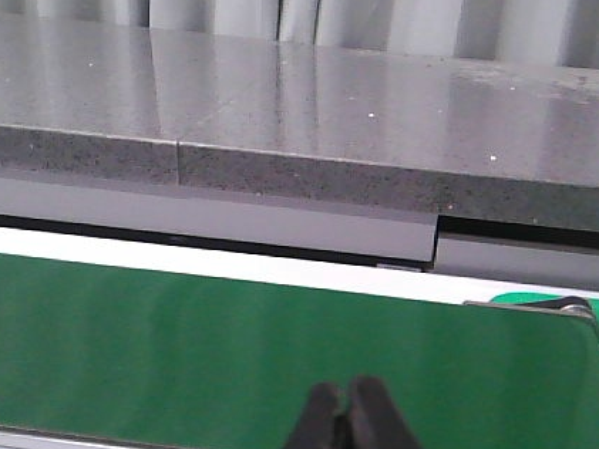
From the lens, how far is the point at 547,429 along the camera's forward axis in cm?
30.2

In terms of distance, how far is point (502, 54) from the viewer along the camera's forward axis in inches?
43.98

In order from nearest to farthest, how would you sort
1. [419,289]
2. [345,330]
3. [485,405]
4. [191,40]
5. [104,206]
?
[485,405]
[345,330]
[419,289]
[104,206]
[191,40]

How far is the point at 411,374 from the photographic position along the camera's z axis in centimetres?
33.8

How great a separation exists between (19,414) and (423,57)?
90.9cm

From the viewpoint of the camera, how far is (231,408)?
1.014 feet

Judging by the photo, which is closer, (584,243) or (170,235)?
(584,243)

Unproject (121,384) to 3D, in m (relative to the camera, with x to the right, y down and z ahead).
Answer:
(-0.080, 0.073, 0.322)

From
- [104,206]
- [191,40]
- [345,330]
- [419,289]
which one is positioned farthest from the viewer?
[191,40]

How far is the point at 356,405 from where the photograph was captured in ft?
0.330

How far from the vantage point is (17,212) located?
25.13 inches

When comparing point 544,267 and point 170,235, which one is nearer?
point 544,267

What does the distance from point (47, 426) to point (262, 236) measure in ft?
1.111

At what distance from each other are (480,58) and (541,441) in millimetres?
915

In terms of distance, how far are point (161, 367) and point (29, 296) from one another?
0.337 ft

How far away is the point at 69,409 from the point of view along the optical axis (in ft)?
0.999

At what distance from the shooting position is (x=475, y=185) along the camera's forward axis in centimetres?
55.7

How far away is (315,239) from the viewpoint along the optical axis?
0.611m

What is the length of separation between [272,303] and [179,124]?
0.958ft

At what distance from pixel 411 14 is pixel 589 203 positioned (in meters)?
0.644

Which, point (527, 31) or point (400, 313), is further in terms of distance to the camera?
point (527, 31)

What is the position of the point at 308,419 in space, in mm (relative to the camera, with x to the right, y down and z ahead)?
(1, 27, 97)

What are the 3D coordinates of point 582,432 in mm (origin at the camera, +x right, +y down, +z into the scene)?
(125, 92, 302)
